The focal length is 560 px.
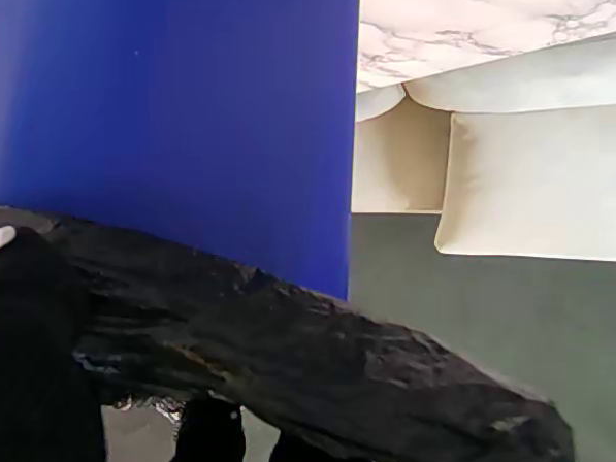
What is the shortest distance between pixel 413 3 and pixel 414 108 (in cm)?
26.4

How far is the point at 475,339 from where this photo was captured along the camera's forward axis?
1.927 feet

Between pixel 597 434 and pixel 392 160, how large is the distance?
33.0 centimetres

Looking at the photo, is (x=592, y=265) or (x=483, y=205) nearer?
(x=592, y=265)

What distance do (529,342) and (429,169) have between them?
0.667 ft

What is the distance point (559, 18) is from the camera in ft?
1.416

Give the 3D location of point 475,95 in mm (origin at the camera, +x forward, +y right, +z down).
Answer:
(615, 157, -131)

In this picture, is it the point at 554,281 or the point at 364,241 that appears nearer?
the point at 554,281

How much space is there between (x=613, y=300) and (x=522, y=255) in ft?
0.266

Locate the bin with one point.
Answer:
[164, 43]

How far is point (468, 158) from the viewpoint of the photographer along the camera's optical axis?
628 millimetres

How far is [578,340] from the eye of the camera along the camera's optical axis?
540 mm

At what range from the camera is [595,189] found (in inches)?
22.13

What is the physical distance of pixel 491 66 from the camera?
585 mm

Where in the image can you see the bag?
(266, 344)

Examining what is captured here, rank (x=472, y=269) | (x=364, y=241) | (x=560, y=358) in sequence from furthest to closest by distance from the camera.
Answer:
(x=364, y=241) > (x=472, y=269) > (x=560, y=358)

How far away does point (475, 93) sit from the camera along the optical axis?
61.2cm

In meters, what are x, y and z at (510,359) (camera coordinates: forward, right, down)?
(0.566, 0.183, 0.122)

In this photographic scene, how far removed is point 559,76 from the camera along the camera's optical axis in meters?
0.574
